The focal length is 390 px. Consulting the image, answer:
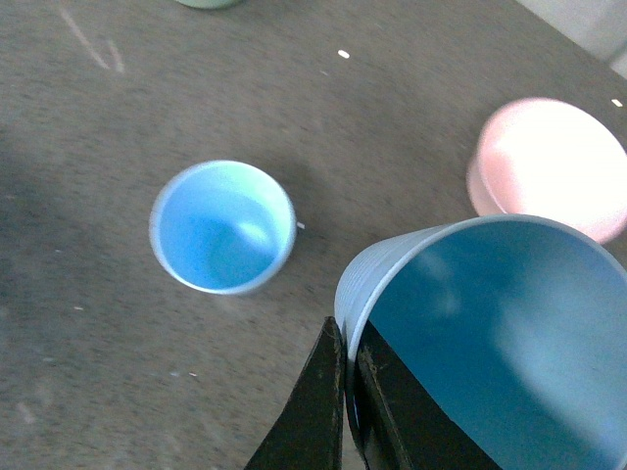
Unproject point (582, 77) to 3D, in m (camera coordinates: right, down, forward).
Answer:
(0.262, -0.158, 0.377)

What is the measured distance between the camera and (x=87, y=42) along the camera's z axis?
0.332 metres

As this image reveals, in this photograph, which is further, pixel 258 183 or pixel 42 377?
pixel 42 377

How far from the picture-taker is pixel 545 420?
0.397 ft

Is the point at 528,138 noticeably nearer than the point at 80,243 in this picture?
No

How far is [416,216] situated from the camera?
31.5 cm

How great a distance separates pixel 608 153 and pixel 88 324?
16.00 inches

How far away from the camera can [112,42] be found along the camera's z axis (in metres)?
0.335

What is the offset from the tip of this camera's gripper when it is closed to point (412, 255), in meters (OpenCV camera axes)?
(0.014, -0.019, -0.016)

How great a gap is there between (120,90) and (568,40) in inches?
17.02

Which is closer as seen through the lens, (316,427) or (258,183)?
(316,427)

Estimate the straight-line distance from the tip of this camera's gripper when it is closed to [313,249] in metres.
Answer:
0.198

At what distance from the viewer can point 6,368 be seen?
0.252 meters

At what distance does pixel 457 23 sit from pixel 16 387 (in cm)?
47.5

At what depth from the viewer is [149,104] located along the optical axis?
320 mm

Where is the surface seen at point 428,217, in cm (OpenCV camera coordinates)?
(9.3, -1.8, 31.6)

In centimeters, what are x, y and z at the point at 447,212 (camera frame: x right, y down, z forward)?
(10.9, -2.2, 31.8)

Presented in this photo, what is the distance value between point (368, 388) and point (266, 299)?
210mm

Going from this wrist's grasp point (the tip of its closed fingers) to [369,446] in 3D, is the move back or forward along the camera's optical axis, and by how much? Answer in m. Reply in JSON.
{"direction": "back", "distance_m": 0.020}

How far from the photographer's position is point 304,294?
0.938 feet

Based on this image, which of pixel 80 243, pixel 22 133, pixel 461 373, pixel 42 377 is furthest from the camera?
pixel 22 133

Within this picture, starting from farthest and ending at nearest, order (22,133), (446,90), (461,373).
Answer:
(446,90) > (22,133) > (461,373)

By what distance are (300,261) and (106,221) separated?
0.482ft

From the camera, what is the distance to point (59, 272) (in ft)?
0.896

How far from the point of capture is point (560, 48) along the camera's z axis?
0.387m

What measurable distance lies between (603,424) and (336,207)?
0.740 ft

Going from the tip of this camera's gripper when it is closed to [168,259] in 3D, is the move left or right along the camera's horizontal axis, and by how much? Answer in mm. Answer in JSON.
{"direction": "left", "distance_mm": 86}
